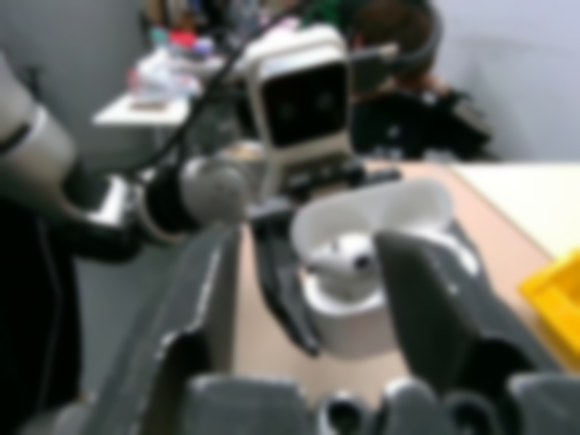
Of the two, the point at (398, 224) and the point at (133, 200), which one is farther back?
The point at (133, 200).
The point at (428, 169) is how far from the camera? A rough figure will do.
Approx. 26 inches.
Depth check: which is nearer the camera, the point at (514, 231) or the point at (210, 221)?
The point at (210, 221).
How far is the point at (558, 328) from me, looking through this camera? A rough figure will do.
Approx. 12 inches.
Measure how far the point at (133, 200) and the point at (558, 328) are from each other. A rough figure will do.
Approx. 15 inches.
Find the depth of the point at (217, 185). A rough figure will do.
Approx. 10 inches.
